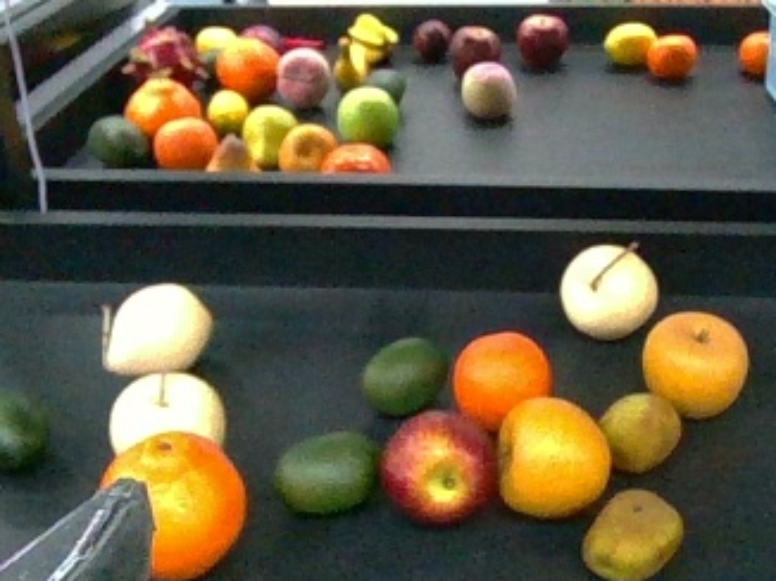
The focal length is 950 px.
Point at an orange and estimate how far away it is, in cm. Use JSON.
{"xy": [196, 489], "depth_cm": 61.8}
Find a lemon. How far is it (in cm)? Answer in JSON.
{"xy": [629, 41], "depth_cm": 170.8}
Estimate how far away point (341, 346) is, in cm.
91.0
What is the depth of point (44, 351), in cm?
90.1
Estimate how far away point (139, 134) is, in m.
1.320
